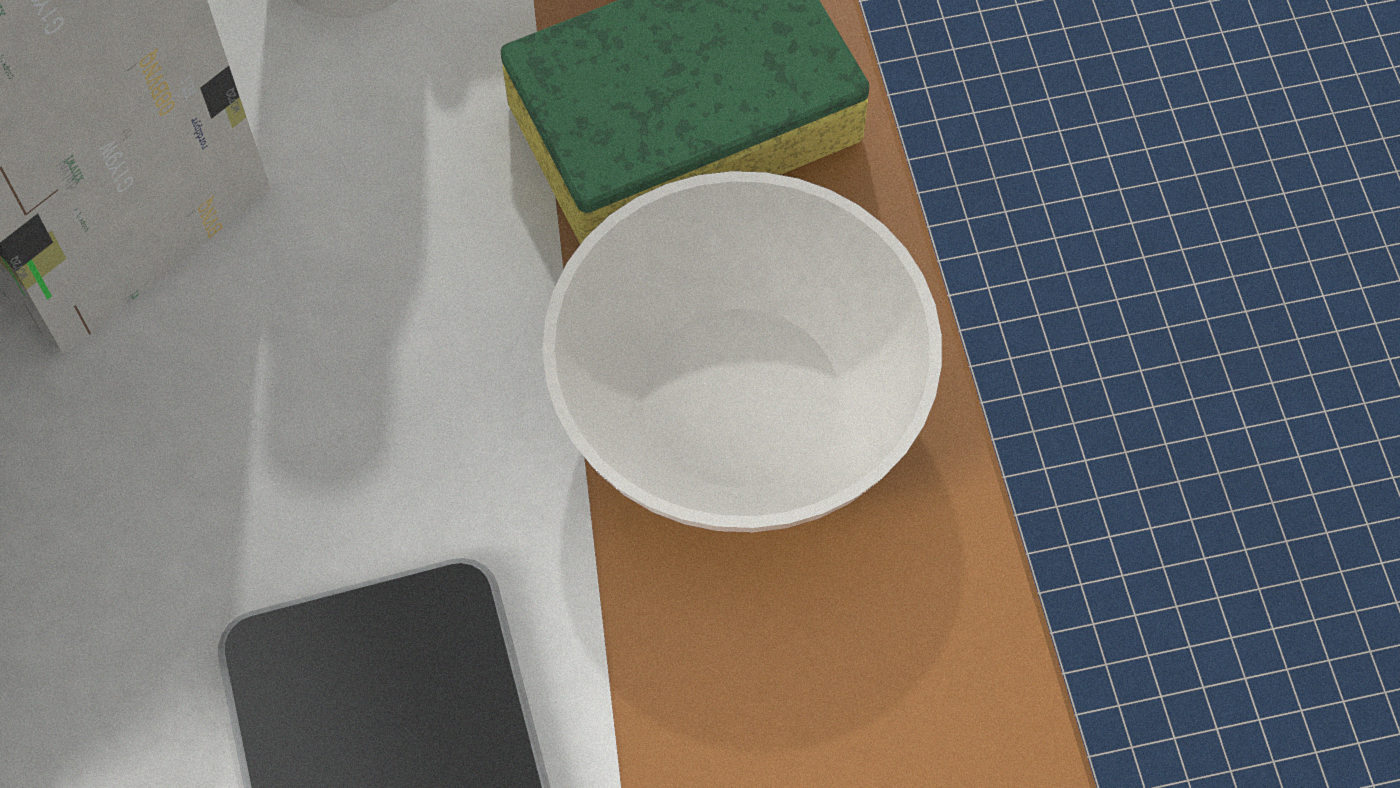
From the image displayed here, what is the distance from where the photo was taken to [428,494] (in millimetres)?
581

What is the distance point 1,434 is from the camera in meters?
0.59

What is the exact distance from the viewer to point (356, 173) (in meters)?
0.62

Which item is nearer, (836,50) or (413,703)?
(413,703)

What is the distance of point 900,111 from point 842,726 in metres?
1.00

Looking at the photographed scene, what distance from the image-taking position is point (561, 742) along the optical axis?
0.55 metres

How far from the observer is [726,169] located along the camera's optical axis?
604mm

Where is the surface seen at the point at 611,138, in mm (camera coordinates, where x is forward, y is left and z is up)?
(595, 23, 67)

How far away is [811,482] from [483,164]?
0.13 meters

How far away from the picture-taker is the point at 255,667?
1.813 feet

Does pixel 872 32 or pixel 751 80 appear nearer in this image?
pixel 751 80

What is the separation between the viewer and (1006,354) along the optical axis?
1.44 m

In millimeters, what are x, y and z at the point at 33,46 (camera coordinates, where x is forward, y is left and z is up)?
(504, 149, 78)

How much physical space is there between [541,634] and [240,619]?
7.4 centimetres

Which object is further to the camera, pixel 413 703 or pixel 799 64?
pixel 799 64

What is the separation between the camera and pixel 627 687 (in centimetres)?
55.9

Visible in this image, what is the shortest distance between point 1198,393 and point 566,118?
35.39 inches
